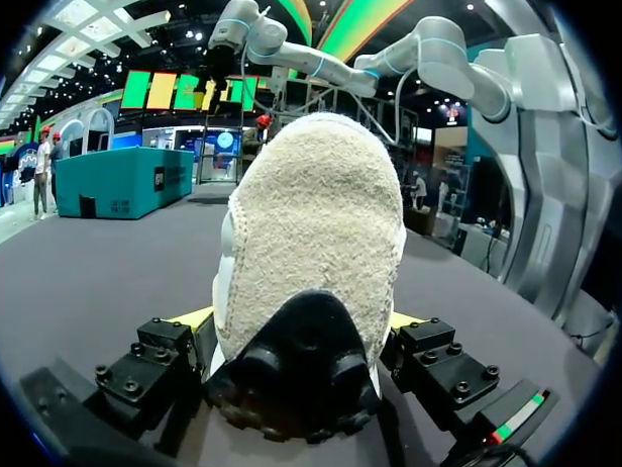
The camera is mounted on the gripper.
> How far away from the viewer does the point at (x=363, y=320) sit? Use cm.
~6.4 cm
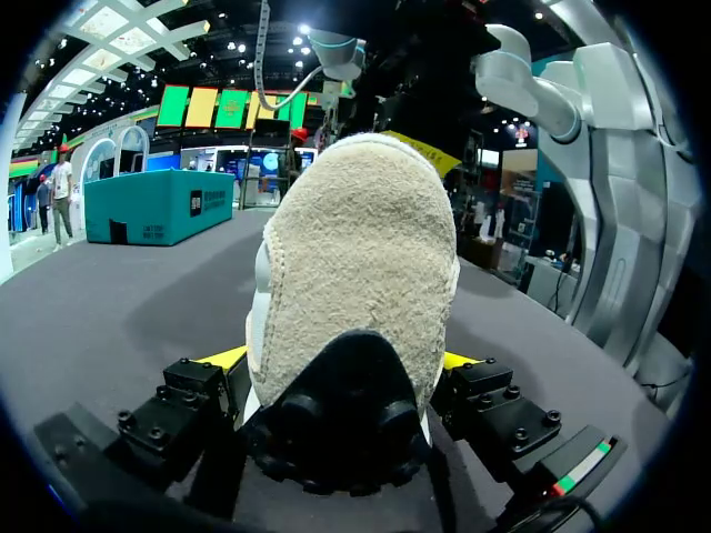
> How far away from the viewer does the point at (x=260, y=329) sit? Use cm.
~6.7 cm
